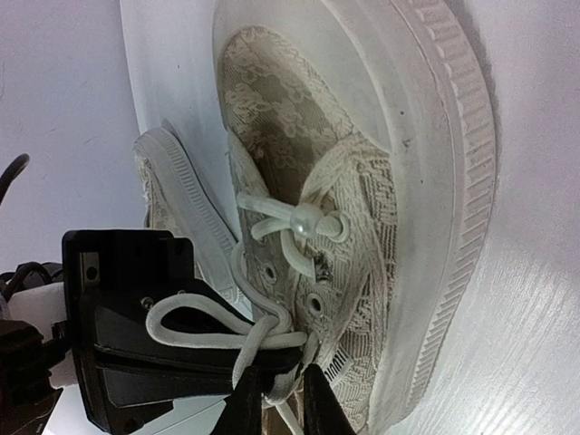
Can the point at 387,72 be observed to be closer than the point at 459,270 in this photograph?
Yes

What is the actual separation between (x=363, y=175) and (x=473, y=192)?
0.035m

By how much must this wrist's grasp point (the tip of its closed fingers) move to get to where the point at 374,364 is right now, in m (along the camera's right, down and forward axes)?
(0.029, -0.001, 0.003)

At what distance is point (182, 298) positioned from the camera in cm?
11.4

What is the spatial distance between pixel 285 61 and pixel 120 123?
0.614 metres

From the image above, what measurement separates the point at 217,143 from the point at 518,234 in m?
0.230

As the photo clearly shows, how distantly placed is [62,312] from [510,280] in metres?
0.187

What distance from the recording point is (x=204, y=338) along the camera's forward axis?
0.101 meters

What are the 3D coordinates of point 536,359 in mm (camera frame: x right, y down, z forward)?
(97, 54, 83)

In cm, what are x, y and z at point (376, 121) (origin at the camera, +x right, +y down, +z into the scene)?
(2.0, -2.1, 6.5)

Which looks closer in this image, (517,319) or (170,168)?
(517,319)

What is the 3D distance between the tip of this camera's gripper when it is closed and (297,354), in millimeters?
9

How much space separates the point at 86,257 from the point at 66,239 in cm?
1.3

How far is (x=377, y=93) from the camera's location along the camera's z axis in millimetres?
62

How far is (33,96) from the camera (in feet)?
1.438

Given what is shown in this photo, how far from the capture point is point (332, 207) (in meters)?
0.083

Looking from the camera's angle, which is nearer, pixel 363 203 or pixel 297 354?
pixel 363 203

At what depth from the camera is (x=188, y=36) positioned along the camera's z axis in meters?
0.236

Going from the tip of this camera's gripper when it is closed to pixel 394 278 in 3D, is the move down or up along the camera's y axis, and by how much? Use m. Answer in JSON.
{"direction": "up", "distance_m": 0.035}

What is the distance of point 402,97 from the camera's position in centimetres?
6.1

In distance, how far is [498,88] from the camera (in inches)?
2.83

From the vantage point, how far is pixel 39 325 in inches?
4.15

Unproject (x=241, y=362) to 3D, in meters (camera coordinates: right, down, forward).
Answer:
(-0.013, 0.046, 0.092)

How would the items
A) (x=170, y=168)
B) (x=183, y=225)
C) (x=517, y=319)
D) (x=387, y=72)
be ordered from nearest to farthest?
(x=387, y=72) → (x=517, y=319) → (x=183, y=225) → (x=170, y=168)

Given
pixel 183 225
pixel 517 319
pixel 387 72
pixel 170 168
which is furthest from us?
pixel 170 168

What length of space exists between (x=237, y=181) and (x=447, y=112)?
0.082 meters

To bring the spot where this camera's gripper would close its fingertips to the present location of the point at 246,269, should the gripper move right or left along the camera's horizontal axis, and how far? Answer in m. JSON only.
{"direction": "left", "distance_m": 0.019}
